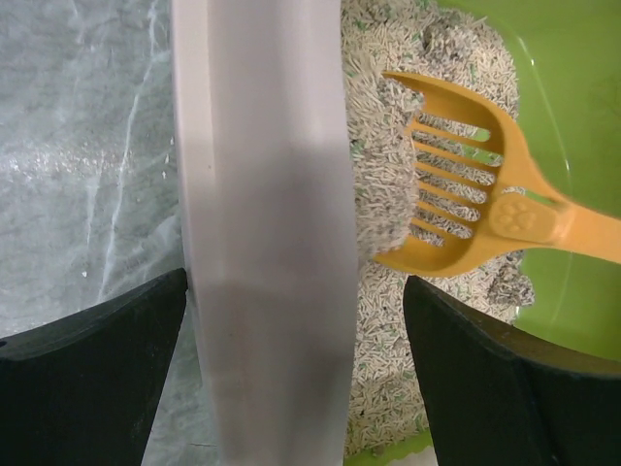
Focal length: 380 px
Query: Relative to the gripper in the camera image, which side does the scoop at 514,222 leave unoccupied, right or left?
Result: left
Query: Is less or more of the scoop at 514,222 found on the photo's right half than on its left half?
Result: more
